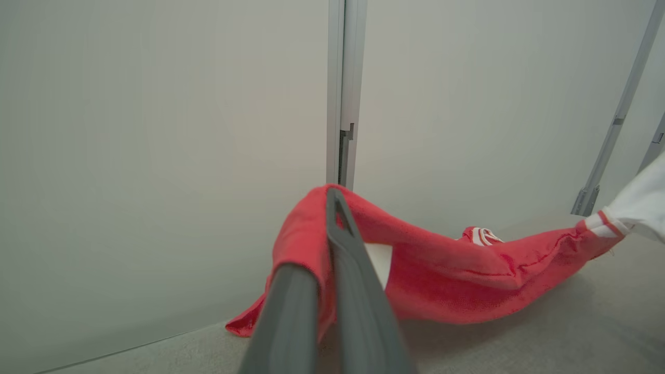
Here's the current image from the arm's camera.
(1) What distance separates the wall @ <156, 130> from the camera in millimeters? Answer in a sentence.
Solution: From the viewpoint of this photo, the wall @ <156, 130> is 382 mm away.
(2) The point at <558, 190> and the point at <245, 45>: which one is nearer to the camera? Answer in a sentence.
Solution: In the comparison between the point at <558, 190> and the point at <245, 45>, the closer to the camera is the point at <245, 45>.
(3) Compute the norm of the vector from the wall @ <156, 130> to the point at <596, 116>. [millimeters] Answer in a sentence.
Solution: The segment joining the wall @ <156, 130> and the point at <596, 116> has a length of 1222 mm.
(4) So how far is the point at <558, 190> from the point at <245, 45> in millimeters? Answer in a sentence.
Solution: The distance of the point at <558, 190> from the point at <245, 45> is about 1079 mm.
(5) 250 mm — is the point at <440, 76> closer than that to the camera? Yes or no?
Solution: no
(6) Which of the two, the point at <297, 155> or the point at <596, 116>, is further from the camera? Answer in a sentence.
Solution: Between the point at <297, 155> and the point at <596, 116>, the one lying at greater depth is the point at <596, 116>.
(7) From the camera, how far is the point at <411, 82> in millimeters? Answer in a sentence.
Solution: The point at <411, 82> sits 507 mm from the camera.
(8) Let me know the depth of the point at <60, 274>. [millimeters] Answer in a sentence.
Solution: The depth of the point at <60, 274> is 404 mm.
